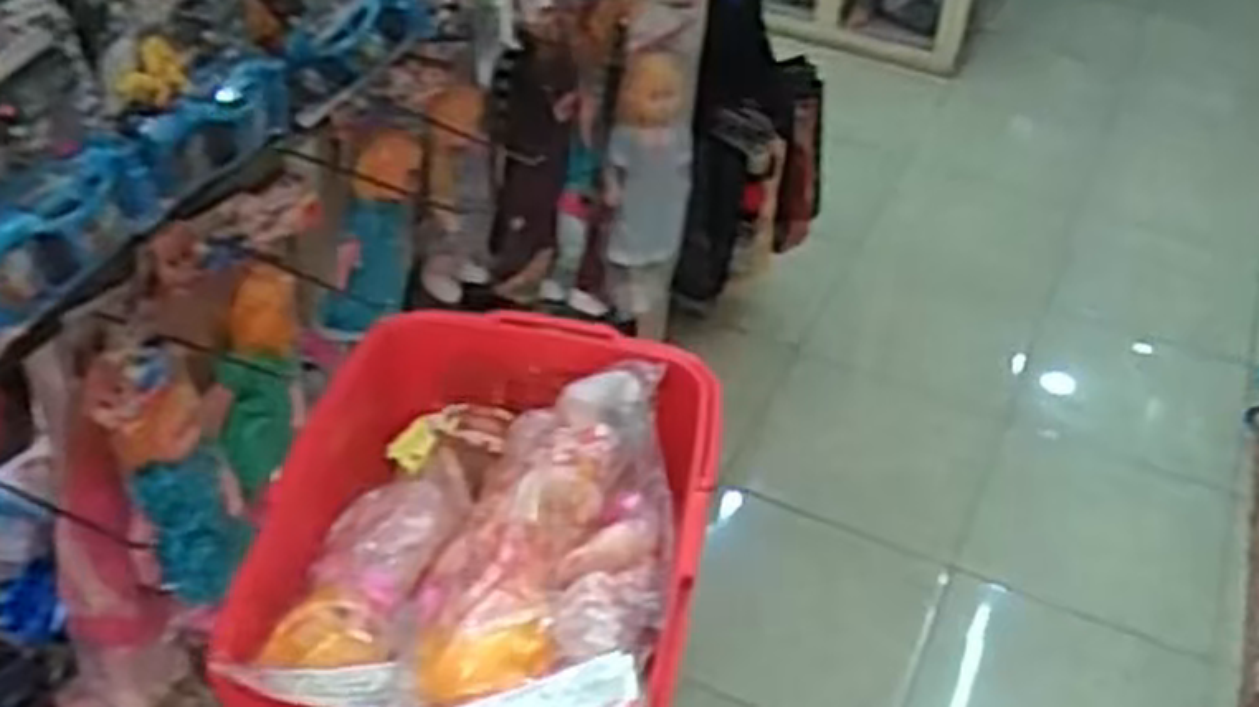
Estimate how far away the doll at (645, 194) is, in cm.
193.0
